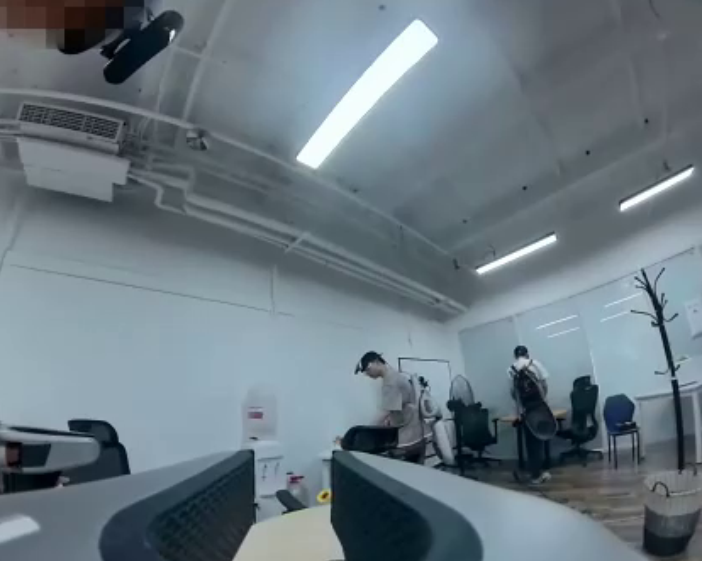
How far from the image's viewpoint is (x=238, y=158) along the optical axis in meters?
2.52

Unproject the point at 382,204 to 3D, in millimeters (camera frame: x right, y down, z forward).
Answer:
(457, -1082, 3721)

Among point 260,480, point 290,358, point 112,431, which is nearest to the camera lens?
point 112,431

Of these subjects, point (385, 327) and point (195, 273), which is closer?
point (195, 273)

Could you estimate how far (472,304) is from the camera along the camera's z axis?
16.403 feet

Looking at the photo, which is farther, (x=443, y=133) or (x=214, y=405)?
(x=443, y=133)

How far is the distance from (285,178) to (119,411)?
9.521ft

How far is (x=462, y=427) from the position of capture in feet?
10.79

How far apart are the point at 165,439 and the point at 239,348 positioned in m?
1.06

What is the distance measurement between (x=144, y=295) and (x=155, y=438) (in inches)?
48.56

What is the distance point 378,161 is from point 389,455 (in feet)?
9.99

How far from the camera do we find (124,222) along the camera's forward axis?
6.141 feet

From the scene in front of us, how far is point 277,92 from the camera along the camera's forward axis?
2.10 m

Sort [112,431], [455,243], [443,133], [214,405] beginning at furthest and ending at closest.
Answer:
[455,243] → [443,133] → [214,405] → [112,431]

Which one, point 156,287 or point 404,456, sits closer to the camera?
point 404,456

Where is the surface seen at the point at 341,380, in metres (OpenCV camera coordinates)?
(-0.082, 1.161, 2.857)

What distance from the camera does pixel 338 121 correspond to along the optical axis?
1613mm

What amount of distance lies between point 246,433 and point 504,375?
427.6cm

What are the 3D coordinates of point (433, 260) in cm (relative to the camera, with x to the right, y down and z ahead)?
(146.7, -37.9, 468.4)

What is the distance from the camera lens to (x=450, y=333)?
5067mm

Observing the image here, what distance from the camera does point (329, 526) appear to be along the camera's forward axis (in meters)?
0.60

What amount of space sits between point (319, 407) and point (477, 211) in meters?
3.74

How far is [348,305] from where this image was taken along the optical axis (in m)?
3.46
